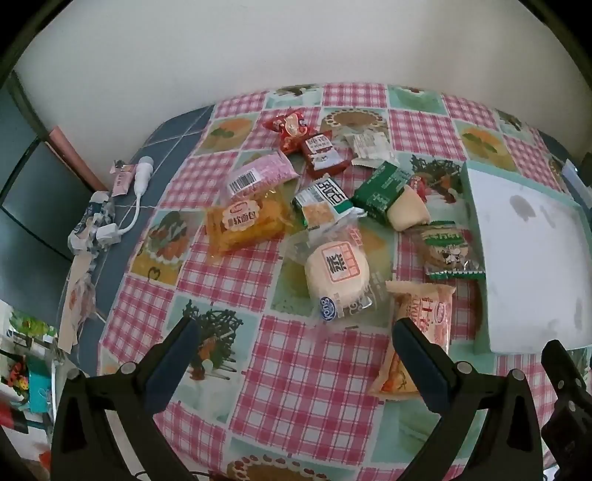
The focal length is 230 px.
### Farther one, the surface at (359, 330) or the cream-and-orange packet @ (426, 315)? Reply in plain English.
In this photo, of the surface at (359, 330) and the cream-and-orange packet @ (426, 315), the more distant one is the surface at (359, 330).

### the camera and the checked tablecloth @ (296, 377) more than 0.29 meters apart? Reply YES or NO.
NO

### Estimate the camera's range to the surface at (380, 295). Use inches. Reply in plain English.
Along the camera's viewing axis, the surface at (380, 295) is 7.9 inches out.

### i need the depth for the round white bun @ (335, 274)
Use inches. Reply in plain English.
Seen from the camera, the round white bun @ (335, 274) lies at a depth of 6.8 inches.

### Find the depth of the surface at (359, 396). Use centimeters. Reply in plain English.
From the viewpoint of this photo, the surface at (359, 396) is 16.0 centimeters away.

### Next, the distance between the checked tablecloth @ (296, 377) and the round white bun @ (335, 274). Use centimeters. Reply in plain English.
Going straight from the checked tablecloth @ (296, 377) to the round white bun @ (335, 274) covers 9.9 centimeters.

